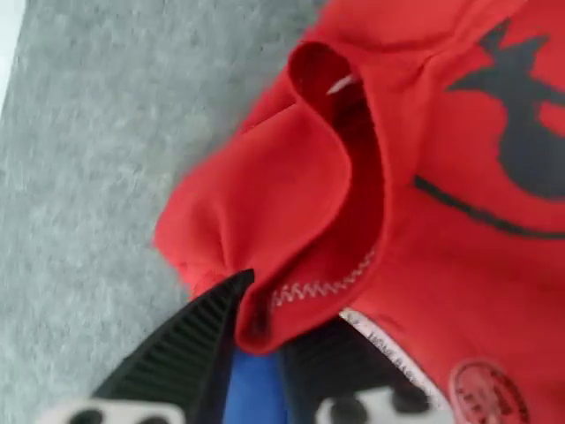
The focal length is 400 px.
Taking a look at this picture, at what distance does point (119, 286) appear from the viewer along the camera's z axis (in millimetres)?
224

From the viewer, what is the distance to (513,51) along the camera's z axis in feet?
0.43

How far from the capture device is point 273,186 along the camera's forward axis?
0.510 ft

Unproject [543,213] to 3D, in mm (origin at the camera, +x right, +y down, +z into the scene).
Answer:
(89, 0, 136)

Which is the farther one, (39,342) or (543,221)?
(39,342)

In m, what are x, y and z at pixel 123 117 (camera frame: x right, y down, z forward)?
(-0.082, -0.049, 0.208)

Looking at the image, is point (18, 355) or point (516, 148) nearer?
point (516, 148)

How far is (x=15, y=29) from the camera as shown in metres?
0.23

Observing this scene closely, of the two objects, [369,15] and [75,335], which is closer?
[369,15]

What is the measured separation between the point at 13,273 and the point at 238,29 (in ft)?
0.69

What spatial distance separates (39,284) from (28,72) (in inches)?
5.00

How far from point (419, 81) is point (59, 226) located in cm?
21.0

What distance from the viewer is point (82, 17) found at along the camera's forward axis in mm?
210

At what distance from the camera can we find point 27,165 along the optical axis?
0.24 meters

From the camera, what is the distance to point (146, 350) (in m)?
0.09

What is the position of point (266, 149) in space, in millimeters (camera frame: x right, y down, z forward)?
(-6, -25, 155)

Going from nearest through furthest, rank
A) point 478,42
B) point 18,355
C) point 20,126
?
point 478,42, point 20,126, point 18,355

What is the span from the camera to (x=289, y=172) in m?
0.15

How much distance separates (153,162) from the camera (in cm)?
20.5

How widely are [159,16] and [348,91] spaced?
0.11m

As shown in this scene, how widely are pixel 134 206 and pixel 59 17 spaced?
11.1cm

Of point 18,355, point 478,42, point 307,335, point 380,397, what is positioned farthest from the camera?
point 18,355

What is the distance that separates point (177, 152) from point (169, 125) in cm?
1.3
